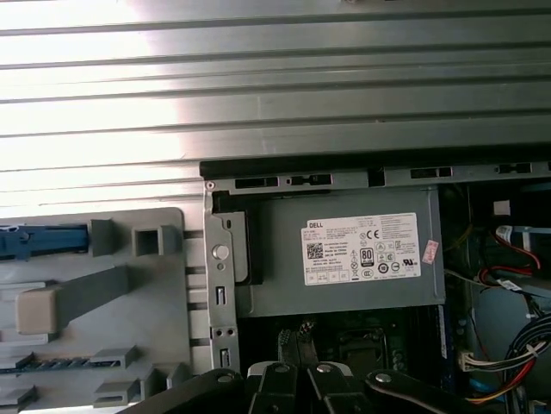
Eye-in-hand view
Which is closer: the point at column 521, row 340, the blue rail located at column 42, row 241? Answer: the blue rail located at column 42, row 241
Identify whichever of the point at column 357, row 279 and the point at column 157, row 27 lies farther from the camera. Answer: the point at column 157, row 27
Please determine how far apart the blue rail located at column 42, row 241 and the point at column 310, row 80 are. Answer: approximately 30.3 centimeters
